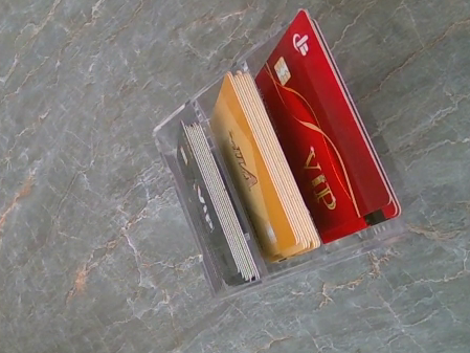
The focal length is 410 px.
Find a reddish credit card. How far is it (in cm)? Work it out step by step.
Location: (326, 142)
Opposite edges: (280, 41), (363, 227)
Size in pixels = sqrt((363 - 280)**2 + (227 - 41)**2) = 204 px
Actual size ~ 8.9 cm
Distance = focal length * actual size / size in pixels = 410 * 8.9 / 204 = 17.9 cm
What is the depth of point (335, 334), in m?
0.229
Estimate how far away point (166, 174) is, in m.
0.282
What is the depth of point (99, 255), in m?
0.318
